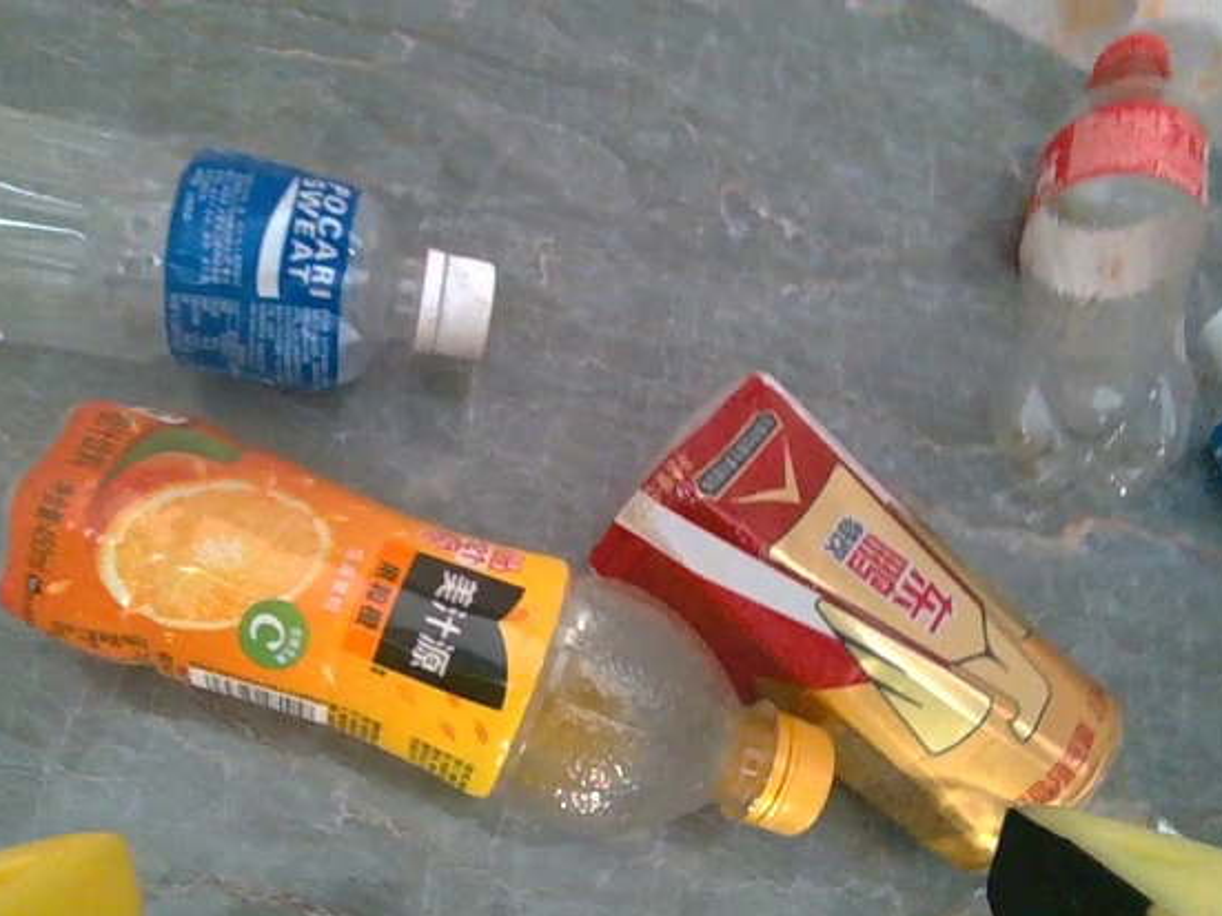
**Which way should the white-capped blue-labelled bottle at (36, 231) be pushed to move it toward the middle of the photo, left or right?**
right

**Would the white-capped blue-labelled bottle at (36, 231) be cut away before the middle if you cropped the photo bit by bit from its right side?**
no

